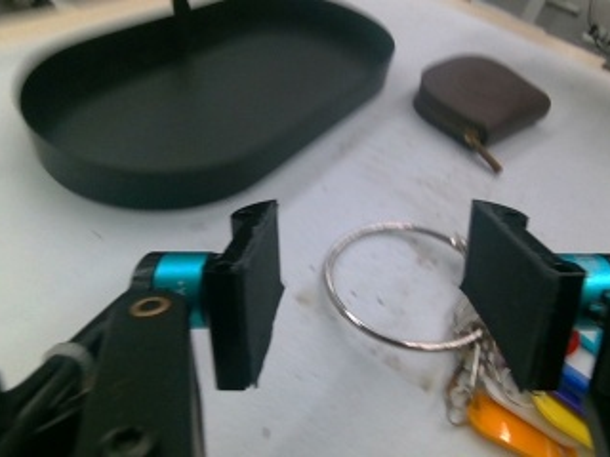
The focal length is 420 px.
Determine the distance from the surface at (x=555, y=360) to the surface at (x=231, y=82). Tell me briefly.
About 303 mm, straight-line.

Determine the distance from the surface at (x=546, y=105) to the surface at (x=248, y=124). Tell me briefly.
About 248 mm, straight-line.

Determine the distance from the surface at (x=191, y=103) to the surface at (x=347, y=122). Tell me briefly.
About 113 mm, straight-line.

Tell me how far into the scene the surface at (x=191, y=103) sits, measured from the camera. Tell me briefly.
Around 299 mm.

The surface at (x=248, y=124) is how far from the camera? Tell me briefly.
Somewhere near 293 mm.

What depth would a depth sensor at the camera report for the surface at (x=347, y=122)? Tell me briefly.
Looks like 311 mm.

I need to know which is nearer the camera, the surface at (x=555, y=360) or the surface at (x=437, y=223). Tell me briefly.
I'd say the surface at (x=555, y=360).

